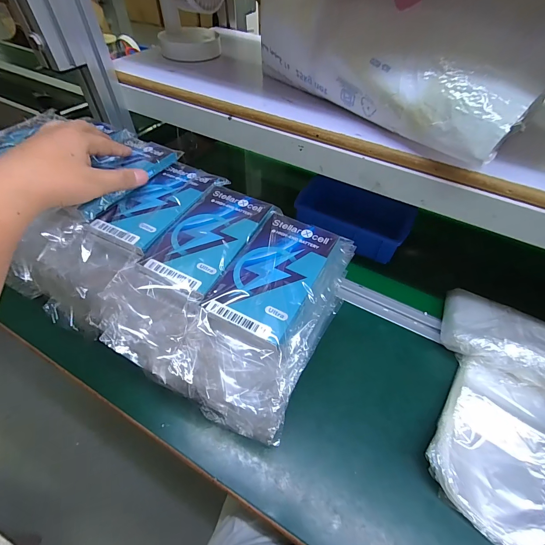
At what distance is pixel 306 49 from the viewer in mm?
356

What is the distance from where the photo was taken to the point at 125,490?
948 mm

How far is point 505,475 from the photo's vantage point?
32.2 cm

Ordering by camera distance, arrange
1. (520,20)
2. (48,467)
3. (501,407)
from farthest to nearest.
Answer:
1. (48,467)
2. (501,407)
3. (520,20)

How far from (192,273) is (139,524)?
3.455 ft

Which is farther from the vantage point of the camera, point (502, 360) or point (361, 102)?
point (502, 360)

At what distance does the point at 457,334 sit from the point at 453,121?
0.269 metres

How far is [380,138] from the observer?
13.36 inches

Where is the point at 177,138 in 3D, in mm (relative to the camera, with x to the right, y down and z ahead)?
(-227, -320, 726)

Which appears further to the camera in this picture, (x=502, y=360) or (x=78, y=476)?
(x=78, y=476)

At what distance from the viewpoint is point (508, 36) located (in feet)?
0.978

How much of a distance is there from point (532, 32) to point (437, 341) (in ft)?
1.194

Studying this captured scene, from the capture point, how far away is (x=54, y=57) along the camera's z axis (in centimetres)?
38.1

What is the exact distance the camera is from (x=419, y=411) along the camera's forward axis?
367mm

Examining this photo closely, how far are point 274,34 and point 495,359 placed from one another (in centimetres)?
51.1

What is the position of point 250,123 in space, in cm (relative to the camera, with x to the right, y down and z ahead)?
(-2.8, -19.4, 39.4)

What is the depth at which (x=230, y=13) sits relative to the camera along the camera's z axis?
0.606m

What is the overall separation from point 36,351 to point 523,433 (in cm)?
62.8

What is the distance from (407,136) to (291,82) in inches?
7.40

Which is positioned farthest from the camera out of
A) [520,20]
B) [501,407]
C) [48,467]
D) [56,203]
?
[48,467]

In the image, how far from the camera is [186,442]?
0.360 metres

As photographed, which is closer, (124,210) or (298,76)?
(124,210)

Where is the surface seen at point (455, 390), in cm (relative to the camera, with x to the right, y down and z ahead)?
(23.8, 15.3, 37.7)
